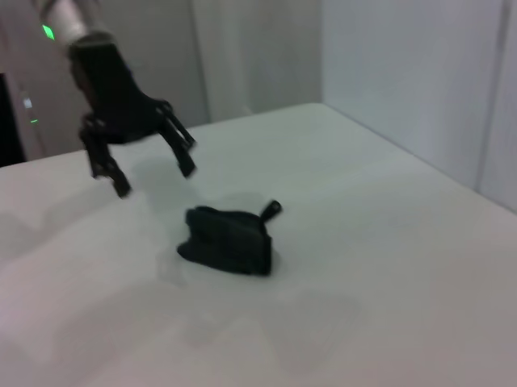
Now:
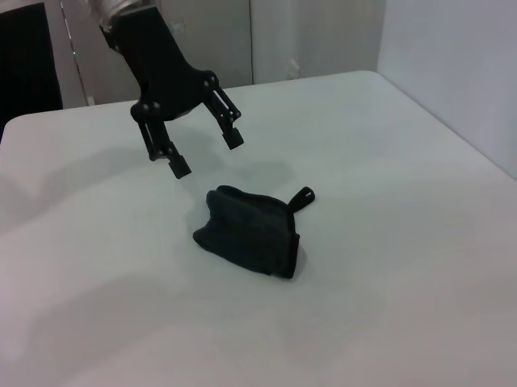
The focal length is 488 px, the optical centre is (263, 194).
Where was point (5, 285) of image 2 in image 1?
[5, 313]
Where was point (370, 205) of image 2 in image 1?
[330, 209]
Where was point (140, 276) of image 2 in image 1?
[132, 291]
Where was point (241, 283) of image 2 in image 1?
[225, 284]
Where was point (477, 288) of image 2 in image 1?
[430, 263]
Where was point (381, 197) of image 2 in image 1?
[339, 201]
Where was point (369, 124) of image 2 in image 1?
[321, 145]
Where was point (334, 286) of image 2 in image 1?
[307, 277]
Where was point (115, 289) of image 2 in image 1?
[110, 303]
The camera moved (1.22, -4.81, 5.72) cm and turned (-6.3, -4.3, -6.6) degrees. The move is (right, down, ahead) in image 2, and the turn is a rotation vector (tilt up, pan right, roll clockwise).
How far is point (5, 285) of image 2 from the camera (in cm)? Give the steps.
Same point in image 1: (5, 313)
Lens distortion: small
Without the rotation = (5, 313) rotated by (6.3, 4.3, 6.6) degrees = (46, 228)
Disparity in y = 228 - 285 = -57 px
Pixels from centre = 228 - 194 = 34 px
Depth = (focal length * move down - pixels from centre * move ahead) / disparity = (488 * (-4.81) - 34 * 5.72) / (-57) = (-2347.28 - 194.48) / (-57) = -2541.76 / (-57) = 44.6 cm
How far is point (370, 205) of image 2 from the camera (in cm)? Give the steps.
Same point in image 1: (330, 209)
Lens distortion: small
Without the rotation = (330, 209) rotated by (6.3, 4.3, 6.6) degrees = (369, 165)
Disparity in y = 165 - 205 = -40 px
Pixels from centre = 165 - 194 = -29 px
Depth = (focal length * move down - pixels from centre * move ahead) / disparity = (488 * (-4.81) - (-29) * 5.72) / (-40) = (-2347.28 - (-165.88)) / (-40) = -2181.4 / (-40) = 54.5 cm
